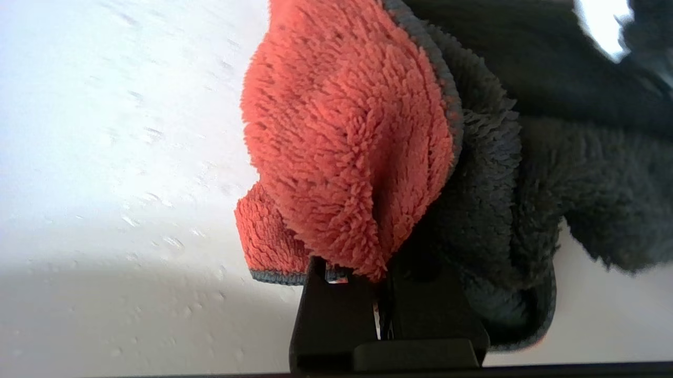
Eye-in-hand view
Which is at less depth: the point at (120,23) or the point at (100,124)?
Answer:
The point at (120,23)
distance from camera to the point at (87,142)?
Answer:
176 millimeters
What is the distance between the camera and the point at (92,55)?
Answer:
159 millimeters
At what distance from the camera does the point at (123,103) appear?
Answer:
167 millimeters
